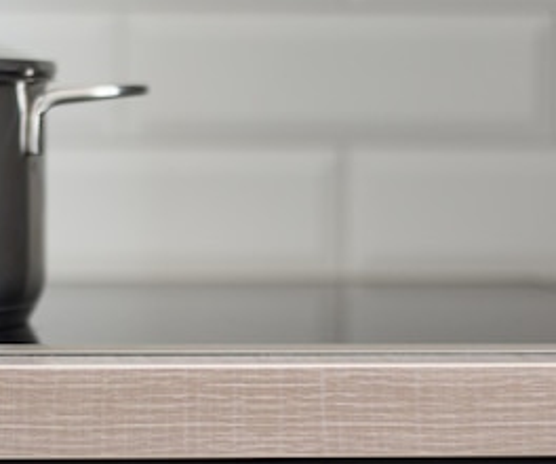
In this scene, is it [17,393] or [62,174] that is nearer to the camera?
[17,393]

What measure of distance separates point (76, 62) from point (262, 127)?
6.3 inches

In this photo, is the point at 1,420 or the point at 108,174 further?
the point at 108,174

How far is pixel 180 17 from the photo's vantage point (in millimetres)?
1350

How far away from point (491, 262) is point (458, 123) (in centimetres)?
12

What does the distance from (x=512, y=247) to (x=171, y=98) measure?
31 centimetres

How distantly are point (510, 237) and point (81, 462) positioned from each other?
666 mm

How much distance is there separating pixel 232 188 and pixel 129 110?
0.11 metres

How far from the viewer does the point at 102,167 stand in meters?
1.34

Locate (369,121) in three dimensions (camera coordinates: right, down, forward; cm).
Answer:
(7, -9, 138)

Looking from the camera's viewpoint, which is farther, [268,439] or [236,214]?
[236,214]

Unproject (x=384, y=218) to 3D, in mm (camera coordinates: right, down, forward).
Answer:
(87, -11, 1378)

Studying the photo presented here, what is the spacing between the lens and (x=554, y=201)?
1395 mm

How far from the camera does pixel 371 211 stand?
1.38 meters

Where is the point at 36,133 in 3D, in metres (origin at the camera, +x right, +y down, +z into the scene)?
(-0.14, -0.06, 0.93)

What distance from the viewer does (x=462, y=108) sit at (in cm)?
138

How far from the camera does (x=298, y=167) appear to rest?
1367 mm

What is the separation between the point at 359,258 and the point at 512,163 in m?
0.15

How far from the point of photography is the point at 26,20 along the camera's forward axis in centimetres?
133

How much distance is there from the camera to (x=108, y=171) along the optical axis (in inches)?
52.9

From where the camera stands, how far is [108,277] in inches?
53.1
